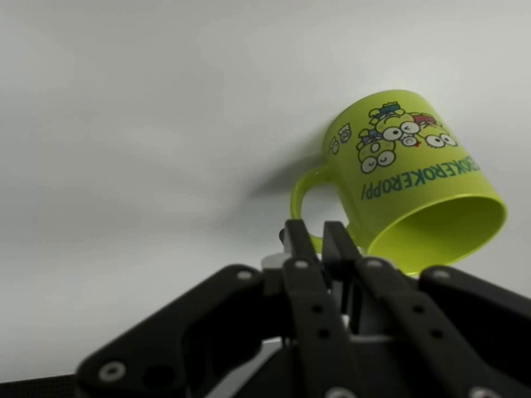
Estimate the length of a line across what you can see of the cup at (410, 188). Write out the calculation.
Actual size ≈ 12.5 cm
Edge pixels: (325, 138), (492, 236)
Size in pixels = √((492 − 325)² + (236 − 138)²) = 194 px
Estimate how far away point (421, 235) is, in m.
0.293
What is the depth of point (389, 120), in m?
0.258
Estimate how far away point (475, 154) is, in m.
0.346
